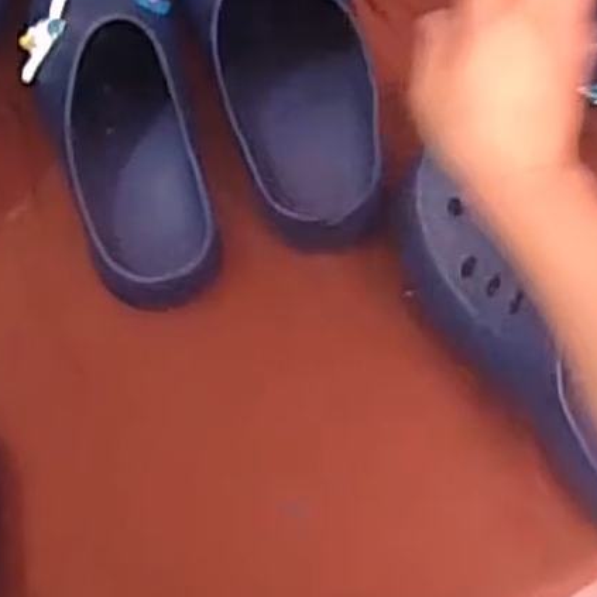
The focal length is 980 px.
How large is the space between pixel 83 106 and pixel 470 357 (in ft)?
1.016

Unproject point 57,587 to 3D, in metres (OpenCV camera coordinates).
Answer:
(-0.141, 0.168, 0.573)

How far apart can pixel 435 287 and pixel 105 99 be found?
0.287m

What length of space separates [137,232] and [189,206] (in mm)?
37

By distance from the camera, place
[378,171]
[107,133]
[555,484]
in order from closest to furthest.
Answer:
[555,484] → [378,171] → [107,133]

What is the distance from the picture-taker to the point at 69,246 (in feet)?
2.208

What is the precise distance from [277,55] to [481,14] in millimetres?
264

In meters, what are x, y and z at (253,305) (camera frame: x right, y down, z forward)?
(-0.030, 0.005, 0.654)

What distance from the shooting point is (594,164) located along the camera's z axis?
69.5 centimetres

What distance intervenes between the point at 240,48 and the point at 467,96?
304mm

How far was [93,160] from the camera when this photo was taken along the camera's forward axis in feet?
2.143

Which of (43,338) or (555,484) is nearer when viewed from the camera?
(555,484)

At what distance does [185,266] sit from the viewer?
624 mm

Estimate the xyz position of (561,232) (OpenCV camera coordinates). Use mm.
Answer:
(117, -30, 438)

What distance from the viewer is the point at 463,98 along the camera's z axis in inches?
18.37

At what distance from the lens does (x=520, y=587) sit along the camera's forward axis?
22.13 inches

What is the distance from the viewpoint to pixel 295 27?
73.6 centimetres

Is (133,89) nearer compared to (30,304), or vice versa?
(30,304)

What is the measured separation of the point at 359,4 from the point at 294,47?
0.064 metres

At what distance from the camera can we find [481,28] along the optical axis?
47.4cm

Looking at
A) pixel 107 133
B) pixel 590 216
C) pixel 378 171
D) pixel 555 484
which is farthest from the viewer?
pixel 107 133

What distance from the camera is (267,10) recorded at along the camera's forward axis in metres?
0.743

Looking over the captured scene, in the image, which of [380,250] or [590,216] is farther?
[380,250]
